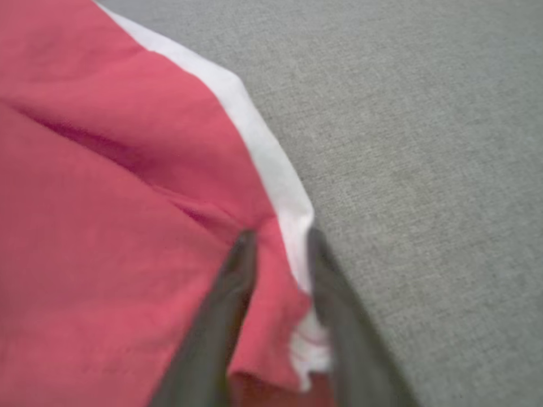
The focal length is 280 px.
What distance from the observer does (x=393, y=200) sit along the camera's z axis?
0.107 m

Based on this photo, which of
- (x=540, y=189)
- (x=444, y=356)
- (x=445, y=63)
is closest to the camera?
(x=444, y=356)

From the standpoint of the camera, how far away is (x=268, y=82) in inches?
5.53

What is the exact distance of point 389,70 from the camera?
0.143m

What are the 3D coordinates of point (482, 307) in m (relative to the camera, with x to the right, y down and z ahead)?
(0.072, 0.035, 0.088)

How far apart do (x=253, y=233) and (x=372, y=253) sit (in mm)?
43

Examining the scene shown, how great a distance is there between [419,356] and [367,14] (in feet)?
0.617

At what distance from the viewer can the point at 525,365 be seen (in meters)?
0.080

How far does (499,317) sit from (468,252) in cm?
2.3

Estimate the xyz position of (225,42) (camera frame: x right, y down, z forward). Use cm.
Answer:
(-2.6, -9.1, 15.9)

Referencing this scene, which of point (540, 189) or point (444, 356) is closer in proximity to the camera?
point (444, 356)

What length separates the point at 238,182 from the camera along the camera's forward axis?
0.317ft

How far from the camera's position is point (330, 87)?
13.8 centimetres

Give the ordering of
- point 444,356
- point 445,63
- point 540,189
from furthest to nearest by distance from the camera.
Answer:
point 445,63 → point 540,189 → point 444,356

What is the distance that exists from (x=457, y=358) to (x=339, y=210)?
0.202 feet

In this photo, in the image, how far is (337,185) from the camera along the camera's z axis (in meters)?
0.110

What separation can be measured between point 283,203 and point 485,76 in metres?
0.134

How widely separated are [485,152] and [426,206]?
42mm

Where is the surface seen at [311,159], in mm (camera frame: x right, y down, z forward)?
(17, -19, 116)

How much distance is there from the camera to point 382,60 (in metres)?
0.147

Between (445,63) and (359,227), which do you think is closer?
(359,227)

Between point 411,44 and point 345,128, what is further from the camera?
point 411,44

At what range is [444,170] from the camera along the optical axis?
11.3 cm
